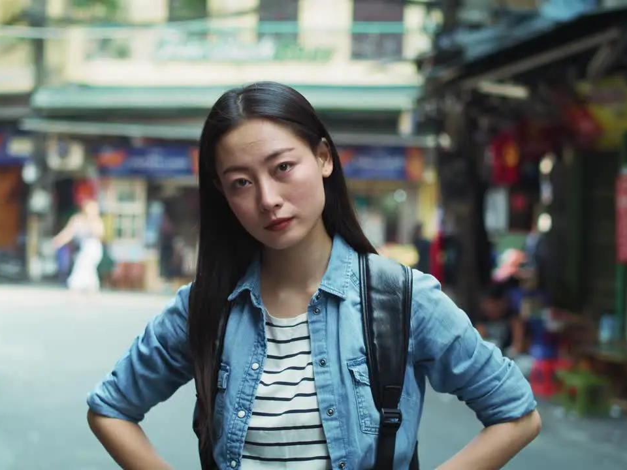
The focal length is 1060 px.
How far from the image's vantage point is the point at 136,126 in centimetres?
2117

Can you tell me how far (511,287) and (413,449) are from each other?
10.3m

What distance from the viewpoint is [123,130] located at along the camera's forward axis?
20744 millimetres

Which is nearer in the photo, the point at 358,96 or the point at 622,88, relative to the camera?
the point at 622,88

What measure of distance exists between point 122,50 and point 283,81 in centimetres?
351

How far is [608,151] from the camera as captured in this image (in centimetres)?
1195

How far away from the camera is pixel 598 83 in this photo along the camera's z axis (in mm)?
9611

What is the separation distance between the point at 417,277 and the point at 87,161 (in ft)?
66.3

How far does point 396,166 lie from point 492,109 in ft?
25.2

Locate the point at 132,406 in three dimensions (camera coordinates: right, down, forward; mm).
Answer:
(-358, 339, 2085)

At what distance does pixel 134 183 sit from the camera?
2146 centimetres

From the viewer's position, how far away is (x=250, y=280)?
6.74ft

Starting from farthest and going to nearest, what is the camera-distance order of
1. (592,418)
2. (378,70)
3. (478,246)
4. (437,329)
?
(378,70)
(478,246)
(592,418)
(437,329)

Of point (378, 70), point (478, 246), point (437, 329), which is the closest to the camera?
point (437, 329)

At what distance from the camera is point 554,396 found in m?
9.50

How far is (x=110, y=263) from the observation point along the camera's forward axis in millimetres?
19072

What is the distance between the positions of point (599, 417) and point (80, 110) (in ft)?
50.1

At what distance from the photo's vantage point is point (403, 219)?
20.5m

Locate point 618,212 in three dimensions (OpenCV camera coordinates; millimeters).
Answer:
(2834, -209, 9790)

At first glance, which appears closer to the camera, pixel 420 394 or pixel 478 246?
pixel 420 394

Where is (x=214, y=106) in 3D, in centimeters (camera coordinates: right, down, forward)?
(-18, -24, 196)

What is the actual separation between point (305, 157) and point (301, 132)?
0.16 ft

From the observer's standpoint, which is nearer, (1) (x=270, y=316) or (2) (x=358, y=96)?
(1) (x=270, y=316)
